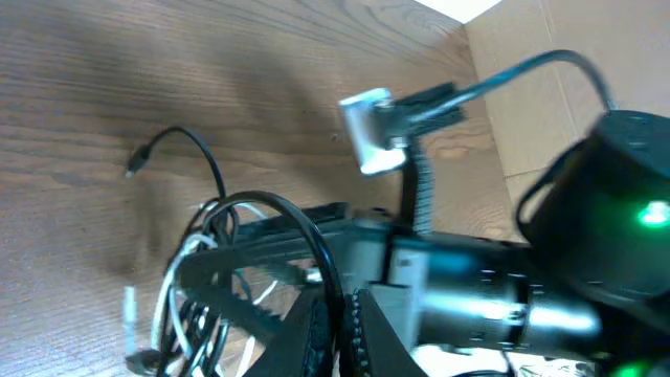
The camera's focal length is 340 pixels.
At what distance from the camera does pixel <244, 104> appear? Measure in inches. Approx. 15.6 in
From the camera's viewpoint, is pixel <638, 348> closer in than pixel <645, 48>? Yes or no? Yes
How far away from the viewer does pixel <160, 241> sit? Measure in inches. Approx. 12.2 in
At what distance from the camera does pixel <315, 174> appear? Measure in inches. Approx. 17.6 in
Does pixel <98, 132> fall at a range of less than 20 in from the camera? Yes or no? Yes
